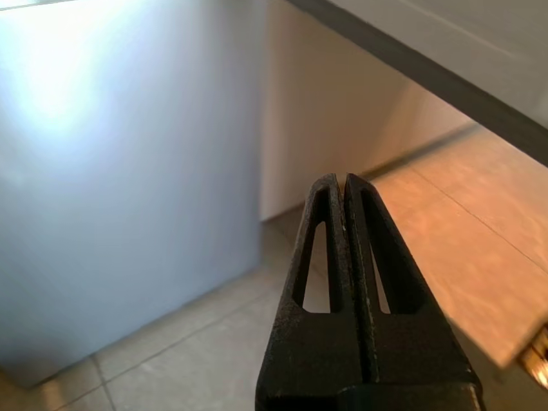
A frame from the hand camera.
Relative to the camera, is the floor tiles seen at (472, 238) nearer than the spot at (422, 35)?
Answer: no
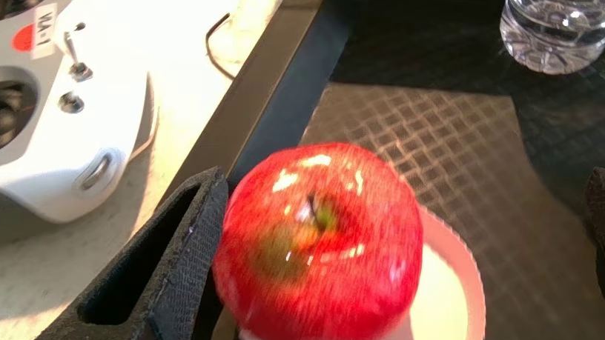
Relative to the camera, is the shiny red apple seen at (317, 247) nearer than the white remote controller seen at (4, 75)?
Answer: yes
